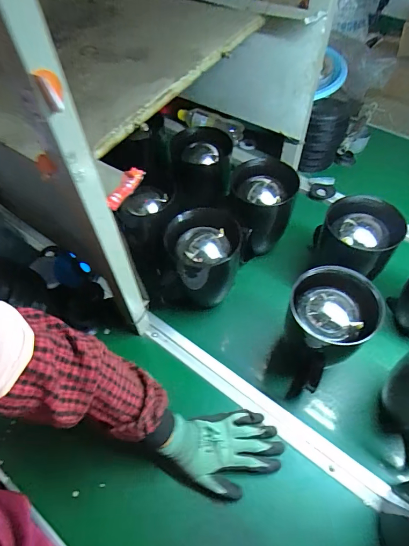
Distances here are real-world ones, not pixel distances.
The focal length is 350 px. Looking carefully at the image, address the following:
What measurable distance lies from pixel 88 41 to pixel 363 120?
0.67m

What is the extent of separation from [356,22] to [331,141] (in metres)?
1.54

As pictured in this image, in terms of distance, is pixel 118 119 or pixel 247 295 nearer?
pixel 118 119

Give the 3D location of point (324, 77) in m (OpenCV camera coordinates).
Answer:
(0.288, -0.468, 0.868)

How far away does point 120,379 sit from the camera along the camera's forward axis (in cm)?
43.4

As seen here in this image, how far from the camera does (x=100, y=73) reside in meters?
0.60

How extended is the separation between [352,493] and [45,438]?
498mm

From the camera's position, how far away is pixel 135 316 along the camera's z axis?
621 millimetres

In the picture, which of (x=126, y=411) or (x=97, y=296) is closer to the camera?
(x=126, y=411)

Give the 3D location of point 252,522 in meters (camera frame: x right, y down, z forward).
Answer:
(0.070, 0.367, 0.491)

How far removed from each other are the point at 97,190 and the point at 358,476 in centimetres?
55.2

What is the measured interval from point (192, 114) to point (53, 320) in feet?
2.57

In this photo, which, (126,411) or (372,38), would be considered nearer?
(126,411)

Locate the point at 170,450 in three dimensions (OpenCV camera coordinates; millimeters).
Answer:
(-51, 263, 498)

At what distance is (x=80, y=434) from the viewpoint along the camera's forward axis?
0.57m

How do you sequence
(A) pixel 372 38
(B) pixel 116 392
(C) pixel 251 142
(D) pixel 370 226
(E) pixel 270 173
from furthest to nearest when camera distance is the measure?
(A) pixel 372 38 → (C) pixel 251 142 → (E) pixel 270 173 → (D) pixel 370 226 → (B) pixel 116 392

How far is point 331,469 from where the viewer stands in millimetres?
525

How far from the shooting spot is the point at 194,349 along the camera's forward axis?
65.1 centimetres

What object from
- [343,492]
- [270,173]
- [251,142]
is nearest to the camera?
[343,492]

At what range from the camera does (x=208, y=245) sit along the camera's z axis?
1.957ft

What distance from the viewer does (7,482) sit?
52.5 centimetres

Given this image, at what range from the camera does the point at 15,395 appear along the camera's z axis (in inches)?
12.52

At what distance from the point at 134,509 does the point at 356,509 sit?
328mm
